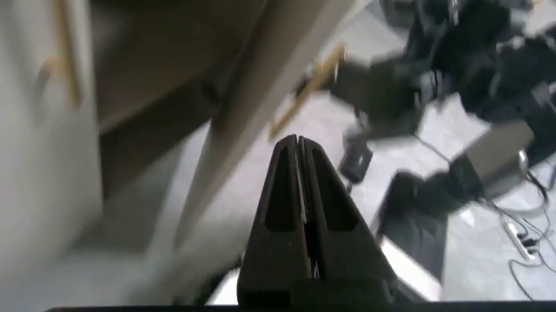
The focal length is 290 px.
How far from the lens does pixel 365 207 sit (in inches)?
43.47

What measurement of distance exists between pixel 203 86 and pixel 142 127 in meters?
0.192

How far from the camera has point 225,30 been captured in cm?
63.3

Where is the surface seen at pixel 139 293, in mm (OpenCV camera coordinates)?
(-329, 321, 664)

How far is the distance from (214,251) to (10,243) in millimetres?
483

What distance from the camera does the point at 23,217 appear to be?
0.348m

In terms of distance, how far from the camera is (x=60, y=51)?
0.217 meters

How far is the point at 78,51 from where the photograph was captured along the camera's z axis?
0.232 meters

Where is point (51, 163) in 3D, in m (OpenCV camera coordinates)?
(-0.255, 0.006, 0.315)

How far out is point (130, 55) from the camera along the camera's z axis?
491 millimetres

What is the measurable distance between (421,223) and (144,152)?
25.43 inches

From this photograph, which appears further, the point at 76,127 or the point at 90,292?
the point at 90,292

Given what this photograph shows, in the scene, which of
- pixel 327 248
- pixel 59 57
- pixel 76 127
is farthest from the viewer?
pixel 76 127

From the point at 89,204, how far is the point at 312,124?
0.897 metres

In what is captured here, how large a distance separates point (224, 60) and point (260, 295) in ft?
1.968

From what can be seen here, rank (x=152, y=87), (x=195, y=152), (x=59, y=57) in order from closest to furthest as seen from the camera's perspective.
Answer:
(x=59, y=57), (x=152, y=87), (x=195, y=152)

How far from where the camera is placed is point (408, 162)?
137.2 centimetres

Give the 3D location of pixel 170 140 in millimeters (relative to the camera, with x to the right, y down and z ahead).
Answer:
(-287, -48, 756)

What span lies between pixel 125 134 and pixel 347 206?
2.410 feet

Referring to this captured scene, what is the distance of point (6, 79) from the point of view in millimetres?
196

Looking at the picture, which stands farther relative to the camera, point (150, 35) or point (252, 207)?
point (252, 207)

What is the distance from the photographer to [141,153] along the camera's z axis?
0.700 metres

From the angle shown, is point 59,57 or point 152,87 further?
point 152,87
